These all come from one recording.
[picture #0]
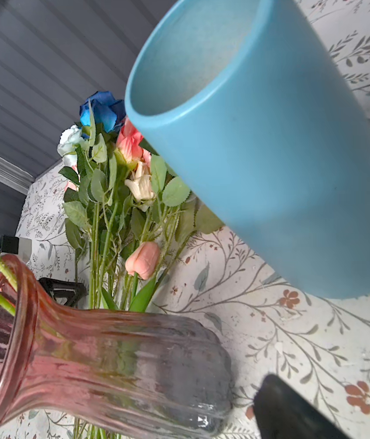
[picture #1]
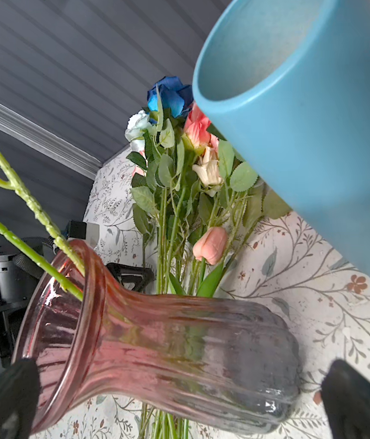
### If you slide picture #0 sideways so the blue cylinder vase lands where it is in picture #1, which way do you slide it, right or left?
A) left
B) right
B) right

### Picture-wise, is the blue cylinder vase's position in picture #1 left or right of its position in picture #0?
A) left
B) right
B) right

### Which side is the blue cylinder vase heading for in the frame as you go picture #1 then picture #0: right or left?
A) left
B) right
A) left

